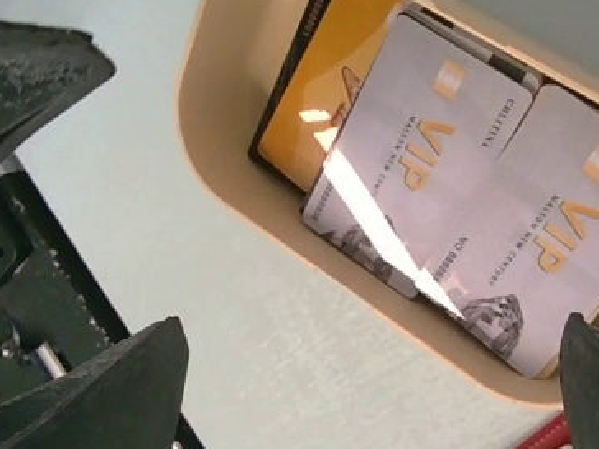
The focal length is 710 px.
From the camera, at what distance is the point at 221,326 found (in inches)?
13.72

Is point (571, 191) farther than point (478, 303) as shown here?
No

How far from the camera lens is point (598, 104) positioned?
0.21m

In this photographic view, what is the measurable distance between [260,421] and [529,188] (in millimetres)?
191

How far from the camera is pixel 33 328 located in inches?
16.66

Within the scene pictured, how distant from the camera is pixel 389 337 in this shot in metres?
0.30

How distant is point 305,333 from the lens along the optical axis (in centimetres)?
32.2

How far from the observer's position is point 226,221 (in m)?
0.33

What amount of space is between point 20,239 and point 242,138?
0.18 m

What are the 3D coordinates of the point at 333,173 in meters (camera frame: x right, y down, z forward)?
(0.013, -0.019, 0.263)

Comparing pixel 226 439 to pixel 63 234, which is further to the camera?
pixel 63 234

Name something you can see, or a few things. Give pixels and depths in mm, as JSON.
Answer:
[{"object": "tray", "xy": [218, 74], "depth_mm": 275}, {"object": "cards", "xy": [448, 181], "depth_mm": 239}]

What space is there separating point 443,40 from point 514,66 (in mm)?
25

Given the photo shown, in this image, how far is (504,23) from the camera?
0.797 ft

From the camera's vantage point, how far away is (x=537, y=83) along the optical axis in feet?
0.71

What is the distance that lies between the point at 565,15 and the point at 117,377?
0.19 m

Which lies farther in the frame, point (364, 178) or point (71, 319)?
point (71, 319)

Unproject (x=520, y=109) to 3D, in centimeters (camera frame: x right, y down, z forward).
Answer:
(7.1, -3.7, 22.1)
